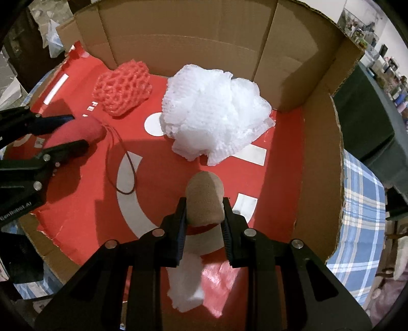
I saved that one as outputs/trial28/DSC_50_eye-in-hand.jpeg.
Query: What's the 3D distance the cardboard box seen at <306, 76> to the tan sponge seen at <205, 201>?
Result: about 157mm
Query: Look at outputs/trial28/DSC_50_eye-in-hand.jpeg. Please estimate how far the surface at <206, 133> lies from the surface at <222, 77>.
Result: about 45mm
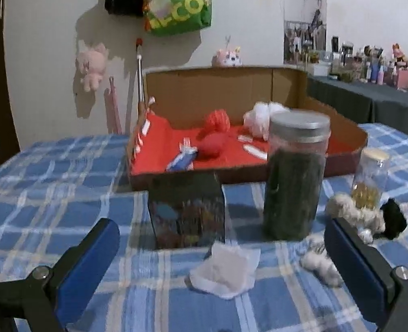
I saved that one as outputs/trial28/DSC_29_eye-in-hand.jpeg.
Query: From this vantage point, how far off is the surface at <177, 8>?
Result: about 979mm
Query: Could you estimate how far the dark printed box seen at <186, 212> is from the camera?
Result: about 223mm
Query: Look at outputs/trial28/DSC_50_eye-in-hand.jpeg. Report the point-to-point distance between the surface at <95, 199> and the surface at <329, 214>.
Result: about 197mm
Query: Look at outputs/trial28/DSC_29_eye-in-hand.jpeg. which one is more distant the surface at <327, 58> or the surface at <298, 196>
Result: the surface at <327, 58>
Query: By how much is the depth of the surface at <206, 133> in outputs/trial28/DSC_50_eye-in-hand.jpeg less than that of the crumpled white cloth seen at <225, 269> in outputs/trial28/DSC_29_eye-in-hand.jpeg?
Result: 92mm
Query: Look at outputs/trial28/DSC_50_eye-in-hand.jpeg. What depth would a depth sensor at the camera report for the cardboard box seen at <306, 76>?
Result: about 119mm
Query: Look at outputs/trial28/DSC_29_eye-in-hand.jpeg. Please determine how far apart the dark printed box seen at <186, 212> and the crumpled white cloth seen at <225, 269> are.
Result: about 62mm
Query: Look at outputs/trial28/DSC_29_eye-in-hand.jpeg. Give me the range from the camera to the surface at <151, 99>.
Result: about 501mm
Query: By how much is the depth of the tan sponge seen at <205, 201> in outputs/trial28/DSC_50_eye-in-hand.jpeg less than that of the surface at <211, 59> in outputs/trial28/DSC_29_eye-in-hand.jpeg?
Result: 1192mm
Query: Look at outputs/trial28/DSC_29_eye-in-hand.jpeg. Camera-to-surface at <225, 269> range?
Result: about 203mm
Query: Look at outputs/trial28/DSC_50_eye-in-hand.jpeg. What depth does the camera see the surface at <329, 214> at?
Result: about 69mm
